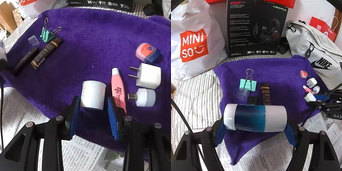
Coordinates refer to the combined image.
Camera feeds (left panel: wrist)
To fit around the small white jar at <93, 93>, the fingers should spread 1.1 inches.
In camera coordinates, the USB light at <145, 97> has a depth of 4.1 inches.
